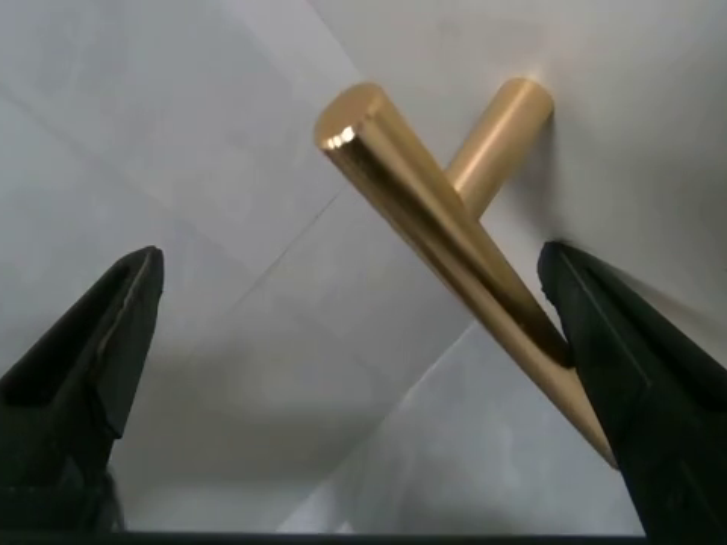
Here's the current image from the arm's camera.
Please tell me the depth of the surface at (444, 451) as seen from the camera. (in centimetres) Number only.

80.4

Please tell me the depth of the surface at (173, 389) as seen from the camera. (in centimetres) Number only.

65.3

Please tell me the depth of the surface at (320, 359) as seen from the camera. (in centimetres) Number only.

73.9

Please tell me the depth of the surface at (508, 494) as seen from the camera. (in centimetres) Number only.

71.7

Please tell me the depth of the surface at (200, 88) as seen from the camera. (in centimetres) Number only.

48.5

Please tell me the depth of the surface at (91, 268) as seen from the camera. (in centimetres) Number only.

52.7

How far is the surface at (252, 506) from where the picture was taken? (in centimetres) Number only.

82.9

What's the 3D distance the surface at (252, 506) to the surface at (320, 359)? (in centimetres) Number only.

30.9

